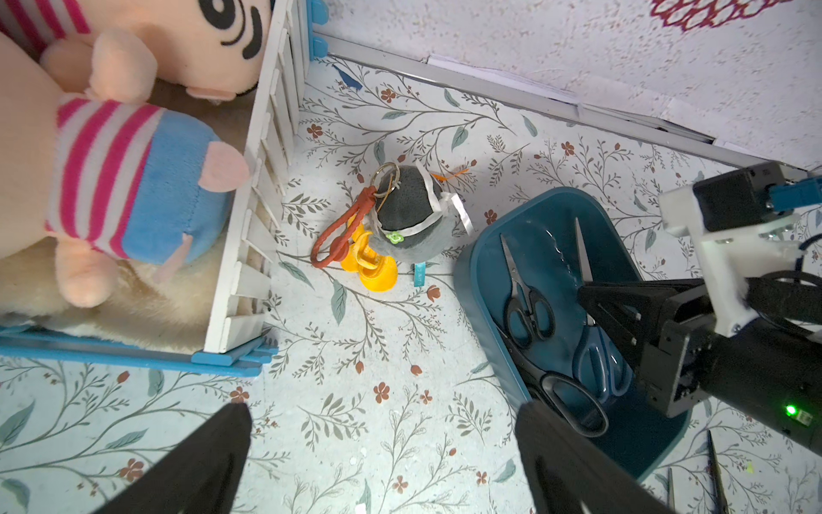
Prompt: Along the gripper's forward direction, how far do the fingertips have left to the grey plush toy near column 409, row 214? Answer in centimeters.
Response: The grey plush toy near column 409, row 214 is 15.2 centimeters ahead.

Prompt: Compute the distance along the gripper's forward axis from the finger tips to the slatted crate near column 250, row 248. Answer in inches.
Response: Approximately 4.5 inches.

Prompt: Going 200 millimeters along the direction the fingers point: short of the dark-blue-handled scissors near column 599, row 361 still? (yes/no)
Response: no

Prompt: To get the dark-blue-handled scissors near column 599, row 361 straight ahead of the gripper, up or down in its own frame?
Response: It's down.

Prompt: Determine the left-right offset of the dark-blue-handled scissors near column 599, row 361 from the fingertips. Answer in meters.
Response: Close to 0.222 meters right.

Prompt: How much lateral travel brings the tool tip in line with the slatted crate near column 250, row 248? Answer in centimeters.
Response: I'd say 9.5 centimeters left.

